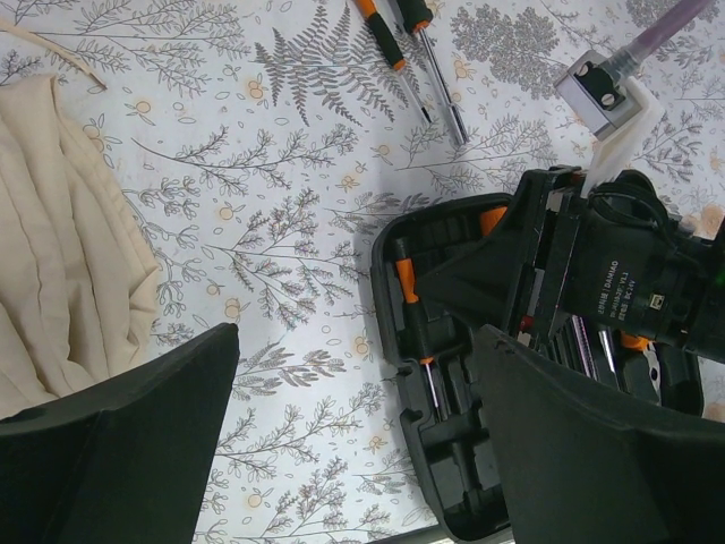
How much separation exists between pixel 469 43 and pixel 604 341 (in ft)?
0.956

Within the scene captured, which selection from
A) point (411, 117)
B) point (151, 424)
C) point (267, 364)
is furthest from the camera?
point (411, 117)

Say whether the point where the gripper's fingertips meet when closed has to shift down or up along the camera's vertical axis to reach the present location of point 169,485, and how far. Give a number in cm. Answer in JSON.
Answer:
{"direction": "down", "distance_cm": 2.8}

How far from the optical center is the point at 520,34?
0.409 meters

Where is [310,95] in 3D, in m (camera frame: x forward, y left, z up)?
(0.337, 0.042, 0.140)

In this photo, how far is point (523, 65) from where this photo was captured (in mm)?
408

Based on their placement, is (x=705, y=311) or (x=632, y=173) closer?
(x=705, y=311)

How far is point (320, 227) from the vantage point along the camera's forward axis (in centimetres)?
33.3

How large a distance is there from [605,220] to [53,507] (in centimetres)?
23.2

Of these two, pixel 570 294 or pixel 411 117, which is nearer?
pixel 570 294

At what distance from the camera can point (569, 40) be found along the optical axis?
42.9cm

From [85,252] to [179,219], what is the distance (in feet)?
0.199

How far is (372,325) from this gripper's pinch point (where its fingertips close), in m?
0.193

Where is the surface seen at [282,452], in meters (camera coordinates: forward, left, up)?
(0.313, 0.059, -0.125)

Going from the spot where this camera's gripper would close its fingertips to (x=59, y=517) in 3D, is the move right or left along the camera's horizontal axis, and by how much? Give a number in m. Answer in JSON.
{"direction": "left", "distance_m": 0.042}

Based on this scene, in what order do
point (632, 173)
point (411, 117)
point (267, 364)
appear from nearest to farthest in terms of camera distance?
point (267, 364)
point (411, 117)
point (632, 173)

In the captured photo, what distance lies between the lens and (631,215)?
0.223 metres

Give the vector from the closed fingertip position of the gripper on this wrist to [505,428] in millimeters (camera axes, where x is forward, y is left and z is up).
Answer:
(-32, -42, -22)

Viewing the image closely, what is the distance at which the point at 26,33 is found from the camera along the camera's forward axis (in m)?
0.276

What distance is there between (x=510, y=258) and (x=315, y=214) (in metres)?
0.148

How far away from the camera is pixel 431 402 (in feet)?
1.051

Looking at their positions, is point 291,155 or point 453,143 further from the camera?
point 453,143

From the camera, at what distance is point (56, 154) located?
0.258 meters

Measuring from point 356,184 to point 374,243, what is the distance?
1.89 inches

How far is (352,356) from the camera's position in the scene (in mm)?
335

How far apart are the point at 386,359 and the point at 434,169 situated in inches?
6.41

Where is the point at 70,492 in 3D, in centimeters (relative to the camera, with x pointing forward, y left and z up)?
(6.5, 4.4, -3.2)
